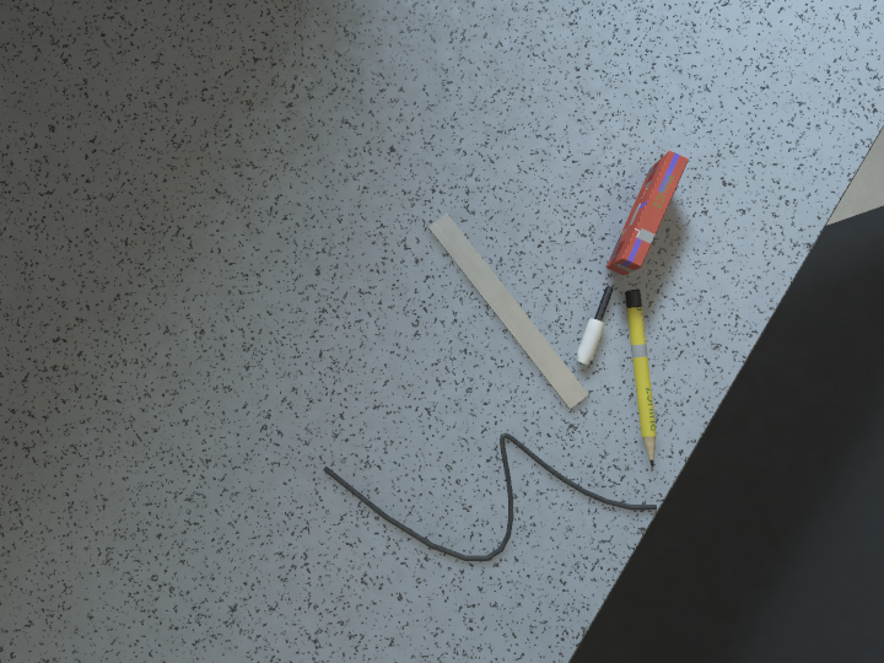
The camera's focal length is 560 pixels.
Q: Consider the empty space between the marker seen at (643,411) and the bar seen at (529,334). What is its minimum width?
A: 3.8 centimetres.
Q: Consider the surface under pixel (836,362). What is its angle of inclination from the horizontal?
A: 90 deg.
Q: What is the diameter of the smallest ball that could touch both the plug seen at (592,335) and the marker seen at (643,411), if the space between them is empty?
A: 1.0 centimetres.
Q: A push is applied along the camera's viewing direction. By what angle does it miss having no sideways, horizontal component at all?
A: 3 deg.
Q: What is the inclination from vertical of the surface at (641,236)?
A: 89 deg.
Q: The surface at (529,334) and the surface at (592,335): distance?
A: 5.0 centimetres.
